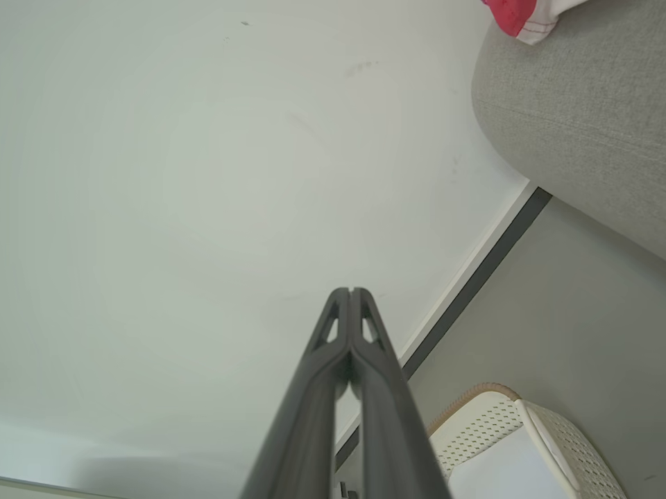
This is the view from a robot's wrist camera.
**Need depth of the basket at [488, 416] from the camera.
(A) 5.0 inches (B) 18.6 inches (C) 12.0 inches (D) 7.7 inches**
B

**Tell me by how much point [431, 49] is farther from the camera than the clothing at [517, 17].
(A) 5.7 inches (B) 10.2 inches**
B

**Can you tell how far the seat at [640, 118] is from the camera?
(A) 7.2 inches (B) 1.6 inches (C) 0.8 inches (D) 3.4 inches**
A

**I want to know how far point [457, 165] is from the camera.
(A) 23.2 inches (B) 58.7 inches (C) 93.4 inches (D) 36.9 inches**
A

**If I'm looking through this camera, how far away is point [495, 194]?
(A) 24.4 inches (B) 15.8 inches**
A

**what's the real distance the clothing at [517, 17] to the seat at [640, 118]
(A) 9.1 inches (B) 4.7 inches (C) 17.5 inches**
B

